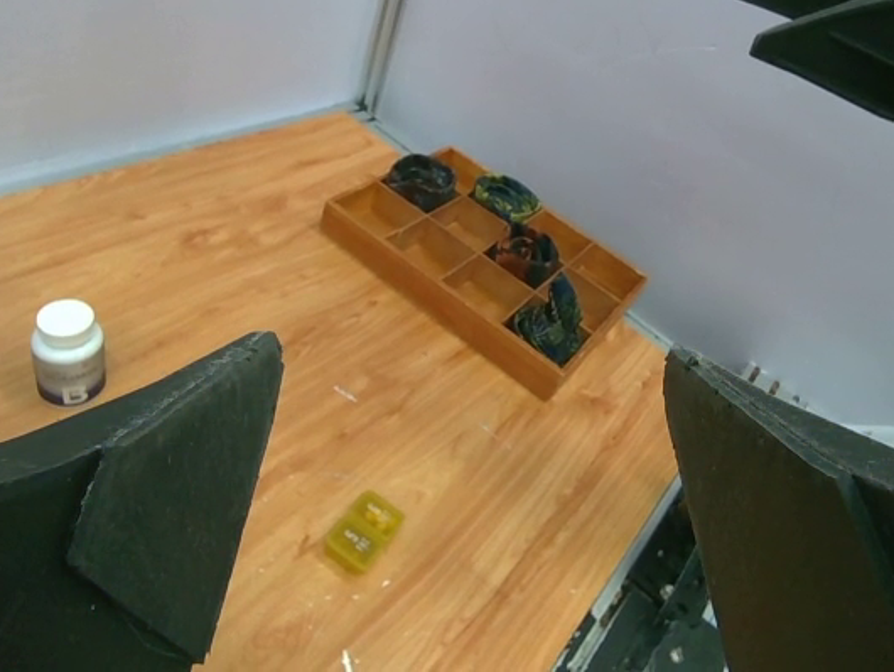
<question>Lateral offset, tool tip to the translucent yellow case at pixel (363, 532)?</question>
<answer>Something like 88 millimeters left.</answer>
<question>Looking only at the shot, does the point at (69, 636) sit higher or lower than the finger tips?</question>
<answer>The point at (69, 636) is lower in the shot.</answer>
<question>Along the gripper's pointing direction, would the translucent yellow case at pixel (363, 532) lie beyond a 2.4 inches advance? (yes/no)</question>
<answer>yes</answer>
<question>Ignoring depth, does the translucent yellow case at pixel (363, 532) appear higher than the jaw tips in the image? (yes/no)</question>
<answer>No.</answer>
